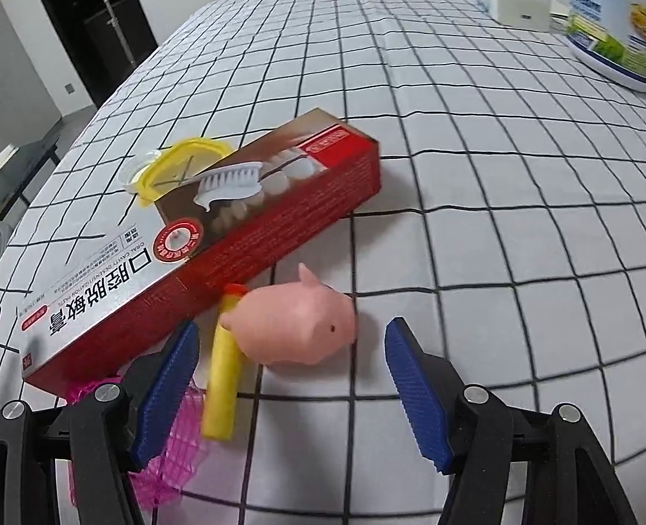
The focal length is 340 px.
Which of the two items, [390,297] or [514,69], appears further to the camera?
[514,69]

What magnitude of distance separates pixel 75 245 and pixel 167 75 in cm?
28.6

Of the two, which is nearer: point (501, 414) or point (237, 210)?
point (501, 414)

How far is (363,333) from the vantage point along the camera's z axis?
140mm

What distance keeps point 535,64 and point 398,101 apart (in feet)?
0.626

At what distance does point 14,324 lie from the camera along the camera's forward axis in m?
0.166

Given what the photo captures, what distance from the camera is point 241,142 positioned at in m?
0.233

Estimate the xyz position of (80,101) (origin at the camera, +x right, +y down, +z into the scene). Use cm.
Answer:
(-207.5, -138.3, 217.4)

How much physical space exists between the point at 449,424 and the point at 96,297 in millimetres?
142

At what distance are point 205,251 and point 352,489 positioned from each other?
10.9cm

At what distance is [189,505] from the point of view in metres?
0.104

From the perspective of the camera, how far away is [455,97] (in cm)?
23.4

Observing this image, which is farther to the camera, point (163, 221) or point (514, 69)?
point (514, 69)

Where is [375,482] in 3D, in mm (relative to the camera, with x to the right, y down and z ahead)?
(21, 80, 105)

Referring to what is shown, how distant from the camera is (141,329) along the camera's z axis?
0.137 meters

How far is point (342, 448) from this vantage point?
11.4 centimetres

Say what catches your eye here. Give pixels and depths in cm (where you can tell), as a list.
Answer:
- red toothpaste box [201,249]: 13.3 cm
- pink net [170,450]
- pink pig toy [295,328]: 11.7 cm

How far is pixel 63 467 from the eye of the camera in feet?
0.367
